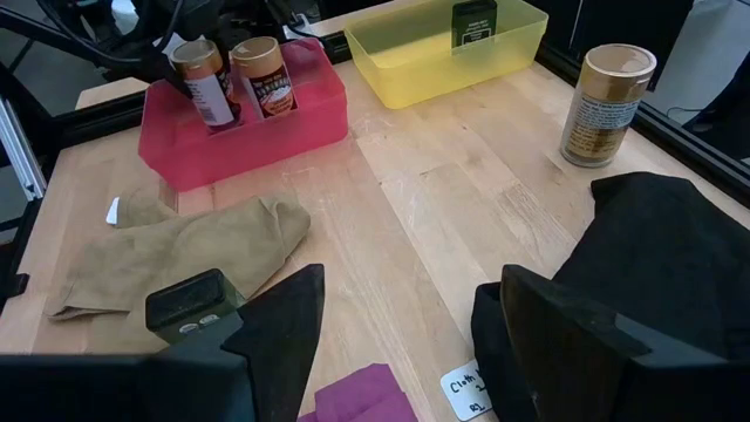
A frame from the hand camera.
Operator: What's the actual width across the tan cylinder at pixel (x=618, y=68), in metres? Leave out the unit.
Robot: 0.059
